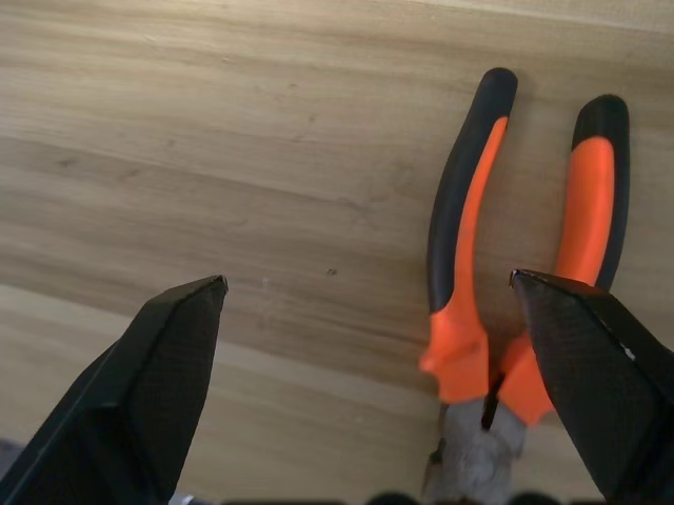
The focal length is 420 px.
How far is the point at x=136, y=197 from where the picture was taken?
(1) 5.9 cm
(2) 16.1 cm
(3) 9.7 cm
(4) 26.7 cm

2

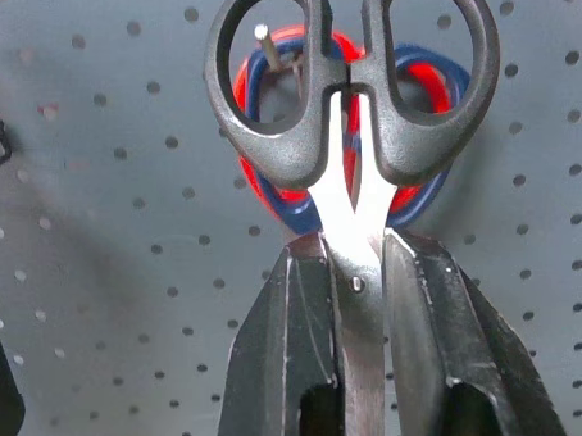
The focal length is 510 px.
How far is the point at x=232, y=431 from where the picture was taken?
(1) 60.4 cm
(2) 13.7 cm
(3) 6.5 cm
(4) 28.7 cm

3

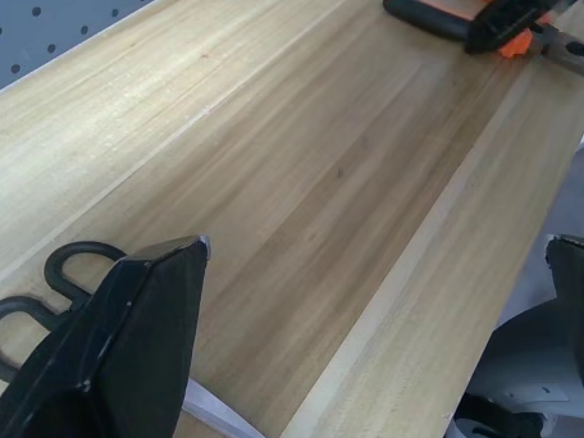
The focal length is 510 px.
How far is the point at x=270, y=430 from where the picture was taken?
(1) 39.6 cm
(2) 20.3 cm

2

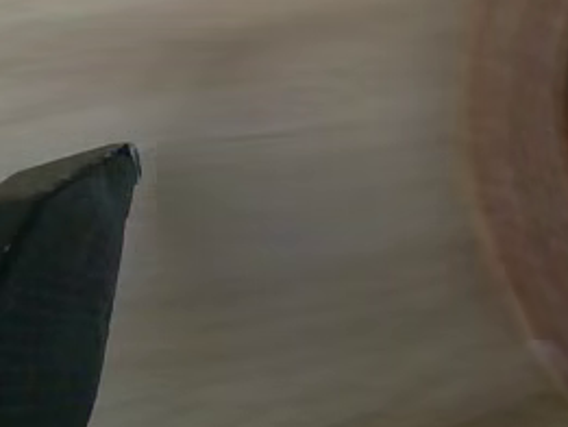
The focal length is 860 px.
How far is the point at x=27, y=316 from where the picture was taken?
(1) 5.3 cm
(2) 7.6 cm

2

